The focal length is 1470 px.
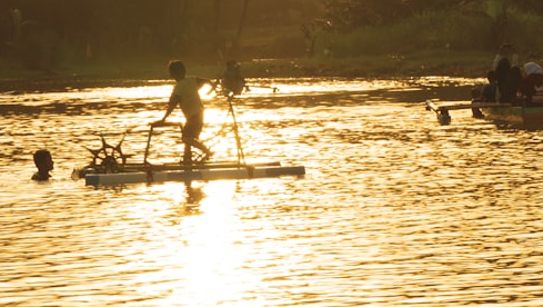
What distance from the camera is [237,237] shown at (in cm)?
1903

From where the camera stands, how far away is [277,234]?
63.2ft

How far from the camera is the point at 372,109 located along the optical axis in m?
46.4

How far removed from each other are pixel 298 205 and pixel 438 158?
26.4 feet

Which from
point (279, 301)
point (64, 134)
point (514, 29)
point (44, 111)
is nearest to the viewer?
point (279, 301)

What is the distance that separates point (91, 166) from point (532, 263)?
11429 mm

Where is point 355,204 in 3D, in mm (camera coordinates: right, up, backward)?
(1283, -768, -22558)

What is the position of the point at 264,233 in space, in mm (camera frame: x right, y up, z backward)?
(-89, -1044, -19425)

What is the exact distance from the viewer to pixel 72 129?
40142mm

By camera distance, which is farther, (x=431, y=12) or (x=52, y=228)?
(x=431, y=12)

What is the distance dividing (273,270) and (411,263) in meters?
1.60

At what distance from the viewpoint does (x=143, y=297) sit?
1469 cm

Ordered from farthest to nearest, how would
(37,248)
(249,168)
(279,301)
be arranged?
(249,168)
(37,248)
(279,301)

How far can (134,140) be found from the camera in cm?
3644

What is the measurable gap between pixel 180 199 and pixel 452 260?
25.0ft

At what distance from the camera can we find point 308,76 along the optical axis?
74430 mm

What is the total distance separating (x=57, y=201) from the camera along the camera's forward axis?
2337 centimetres

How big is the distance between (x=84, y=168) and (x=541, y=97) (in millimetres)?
14798

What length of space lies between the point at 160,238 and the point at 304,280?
3886 millimetres

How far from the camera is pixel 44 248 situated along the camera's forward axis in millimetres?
18328

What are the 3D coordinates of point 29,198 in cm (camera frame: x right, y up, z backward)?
(-395, -74, -2391)

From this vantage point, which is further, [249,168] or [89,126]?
[89,126]

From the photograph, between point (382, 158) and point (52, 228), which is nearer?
point (52, 228)
